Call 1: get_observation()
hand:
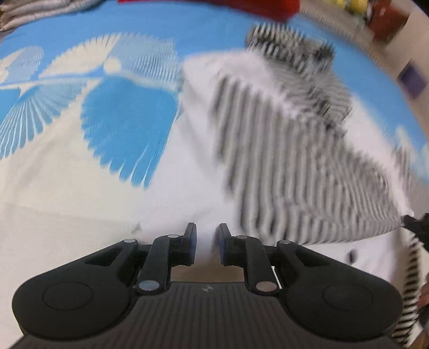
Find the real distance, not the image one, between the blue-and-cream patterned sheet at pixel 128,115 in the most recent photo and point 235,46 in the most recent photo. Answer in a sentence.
The direct distance between the blue-and-cream patterned sheet at pixel 128,115 in the most recent photo and point 235,46 in the most recent photo works out to 0.280 meters.
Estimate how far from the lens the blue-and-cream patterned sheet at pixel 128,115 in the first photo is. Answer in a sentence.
Looking through the camera, the blue-and-cream patterned sheet at pixel 128,115 in the first photo is about 0.223 meters away.
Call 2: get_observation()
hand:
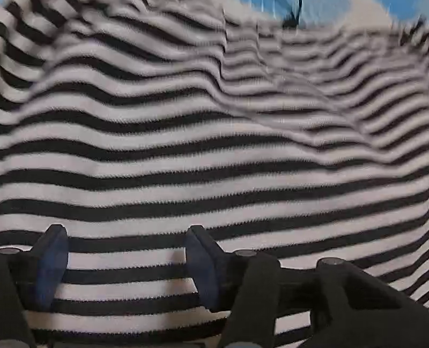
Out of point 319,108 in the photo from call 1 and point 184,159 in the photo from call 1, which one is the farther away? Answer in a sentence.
Measured from the camera, the farther of point 319,108 in the photo from call 1 and point 184,159 in the photo from call 1 is point 319,108 in the photo from call 1.
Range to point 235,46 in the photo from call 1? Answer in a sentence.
Along the camera's viewing axis, point 235,46 in the photo from call 1 is 0.345 meters out.
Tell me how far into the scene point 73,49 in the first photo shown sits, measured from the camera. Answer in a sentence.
Along the camera's viewing axis, point 73,49 in the first photo shown is 0.261 meters out.
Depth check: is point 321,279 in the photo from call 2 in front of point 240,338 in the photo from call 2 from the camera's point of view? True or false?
false
